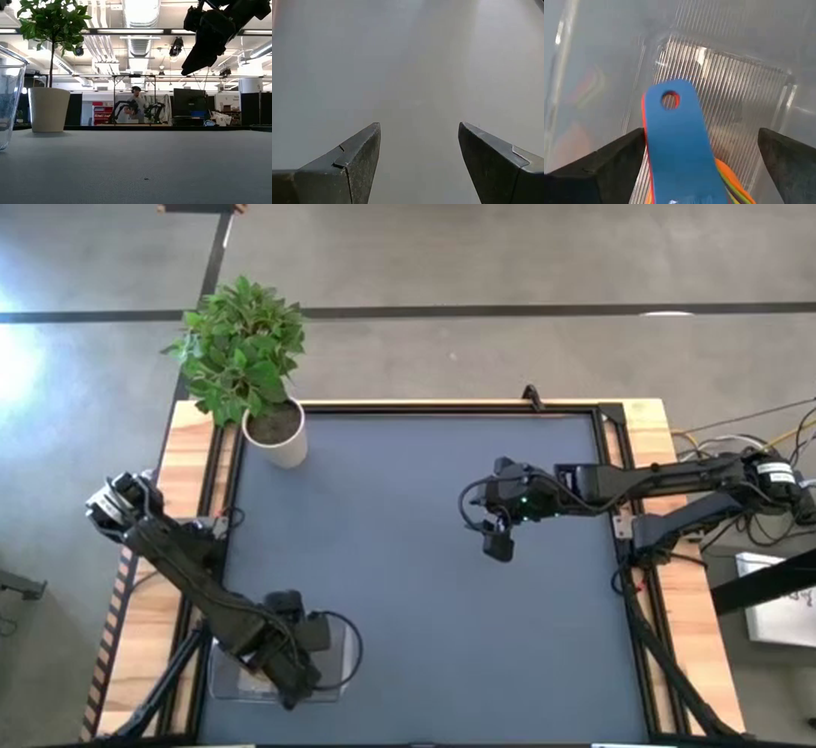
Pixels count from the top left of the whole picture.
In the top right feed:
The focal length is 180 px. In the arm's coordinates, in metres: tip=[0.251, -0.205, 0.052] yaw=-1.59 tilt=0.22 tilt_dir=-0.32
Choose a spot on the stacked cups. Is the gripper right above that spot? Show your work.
Stacked cups: pixel (679, 141)
Spot straight below the gripper: (703, 135)
Offset right in the picture ≈ -0.014 m
Offset up in the picture ≈ 0.002 m
Picture right, in the arm's axes = (cos(yaw), sin(yaw)) = (cos(-1.59), sin(-1.59)) = (-0.019, -1.000)
Picture up, in the arm's axes = (-sin(yaw), cos(yaw)) = (1.000, -0.019)
Move = offset right * picture right + offset up * picture up = -0.014 * (-0.019, -1.000) + 0.002 * (1.000, -0.019) = (0.002, 0.014) m
Target = tip + move = (0.251, -0.205) + (0.002, 0.014) = (0.253, -0.191) m
Distance to move = sqrt(0.002^2 + 0.014^2) = 0.014 m
Lined up (within 0.02 m)? 0.014 < 0.02, so yes
